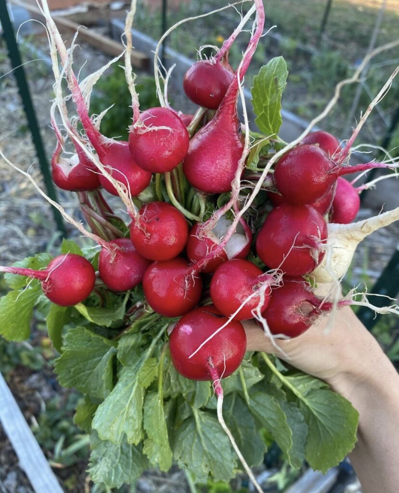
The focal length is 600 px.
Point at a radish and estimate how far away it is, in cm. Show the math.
Pixel: (311, 173)
Endpoints: (274, 179), (393, 164)
Size in pixels = sqrt((393 - 274)**2 + (179 - 164)**2) = 120 px
Real size ~ 5.6 cm
Depth = focal length * real size / size in pixels = 600 * 5.6 / 120 = 28.0 cm
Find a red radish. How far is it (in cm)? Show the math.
Pixel: (210, 353)
Endpoints: (169, 345), (246, 343)
Size in pixels = sqrt((246 - 169)**2 + (345 - 343)**2) = 77 px
Real size ~ 3.7 cm
Depth = focal length * real size / size in pixels = 600 * 3.7 / 77 = 28.8 cm
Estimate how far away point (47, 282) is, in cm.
30.4
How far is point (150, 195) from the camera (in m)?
0.304
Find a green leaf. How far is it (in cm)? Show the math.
Pixel: (328, 428)
Endpoints: (326, 472), (327, 390)
Size in pixels = sqrt((327 - 326)**2 + (472 - 390)**2) = 82 px
Real size ~ 5.0 cm
Depth = focal length * real size / size in pixels = 600 * 5.0 / 82 = 36.6 cm
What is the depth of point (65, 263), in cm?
30.4
